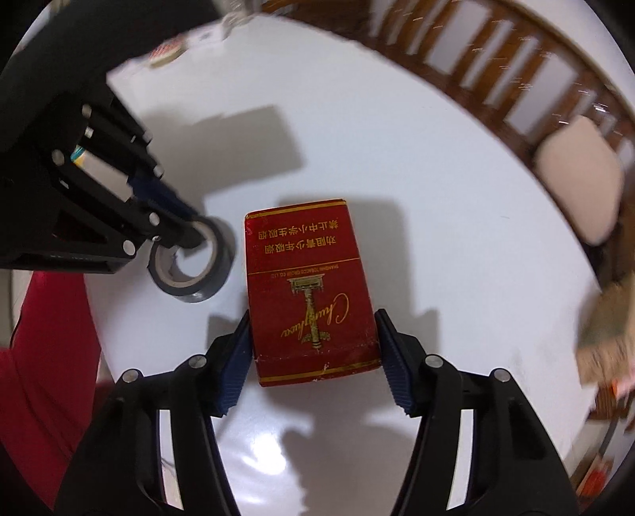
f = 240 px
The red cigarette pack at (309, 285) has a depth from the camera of 0.106m.
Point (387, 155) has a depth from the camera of 0.202m.
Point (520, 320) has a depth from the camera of 0.148m.
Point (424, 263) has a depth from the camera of 0.163m.
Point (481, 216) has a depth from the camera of 0.184m.
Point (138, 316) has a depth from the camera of 0.137m.
